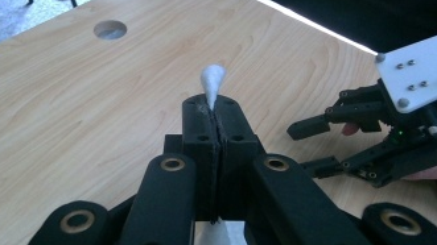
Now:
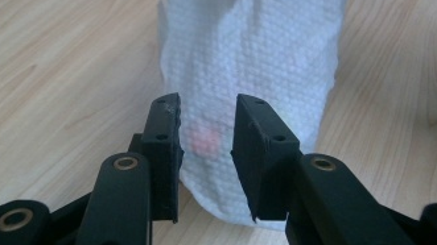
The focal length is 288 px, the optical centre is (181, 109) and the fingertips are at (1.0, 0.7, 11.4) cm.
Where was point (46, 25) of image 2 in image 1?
[91, 94]
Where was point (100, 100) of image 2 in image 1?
[124, 148]
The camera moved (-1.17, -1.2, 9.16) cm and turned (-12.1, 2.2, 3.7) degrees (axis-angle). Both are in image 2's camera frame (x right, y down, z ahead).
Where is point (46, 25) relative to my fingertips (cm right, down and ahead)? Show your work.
In image 1: (91, 94)
Lens distortion: small
Without the rotation = (91, 94) rotated by (12.1, -2.2, -3.7) degrees = (73, 37)
Disparity in x = 73 − 46 = 27 px
Pixels from centre = 73 − 181 = -108 px
Depth = (focal length × move right − pixels from centre × move ahead) / disparity = (288 × (-1.17) − (-108) × 9.16) / 27 = (-336.96 − (-989.28)) / 27 = 652.32 / 27 = 24.2 cm
Right of the camera = (x − centre x) × depth / focal length = (46 − 181) × 24.2 / 288 = -11.3 cm
Down from the camera = (y − centre y) × depth / focal length = (25 − 109) × 24.2 / 288 = -7.1 cm
Offset = (right, down, depth) − fingertips = (-11.3, -7.1, 24.2) − (1.0, 0.7, 11.4) = (-12.3, -7.8, 12.8) cm
Would the fingertips close on that exact spot? no
